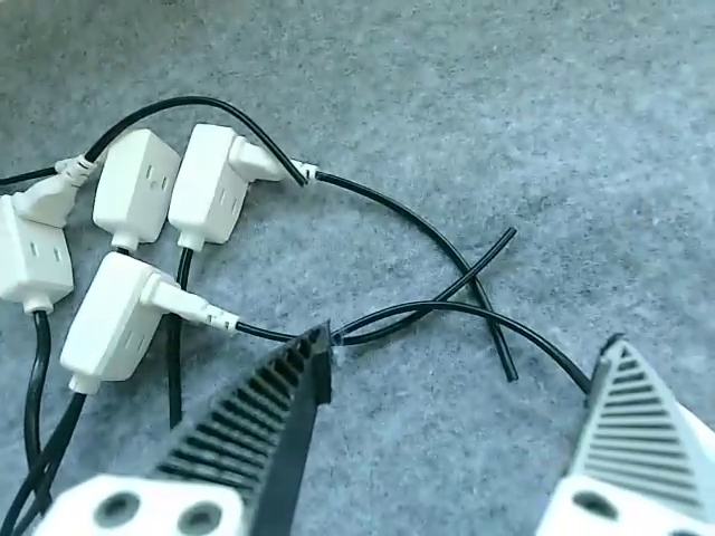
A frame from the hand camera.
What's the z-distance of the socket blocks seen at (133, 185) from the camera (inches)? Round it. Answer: 8in, roughly.
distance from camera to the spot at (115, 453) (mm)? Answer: Depth: 199mm.
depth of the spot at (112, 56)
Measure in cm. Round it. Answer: Looks like 25cm.
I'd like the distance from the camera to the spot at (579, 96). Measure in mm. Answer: The spot at (579, 96) sits about 208mm away.
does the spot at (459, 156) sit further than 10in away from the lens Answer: no
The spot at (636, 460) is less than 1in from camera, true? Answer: no
